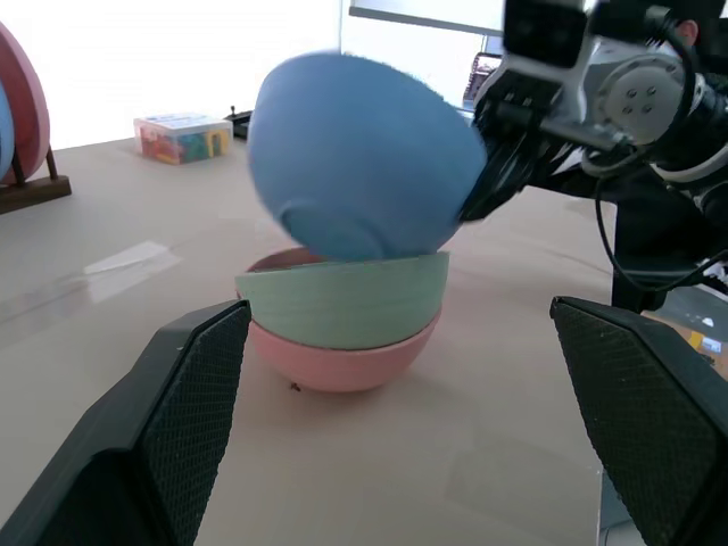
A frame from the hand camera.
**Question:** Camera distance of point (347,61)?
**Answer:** 8.0 inches

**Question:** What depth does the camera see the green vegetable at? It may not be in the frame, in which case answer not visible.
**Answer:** not visible

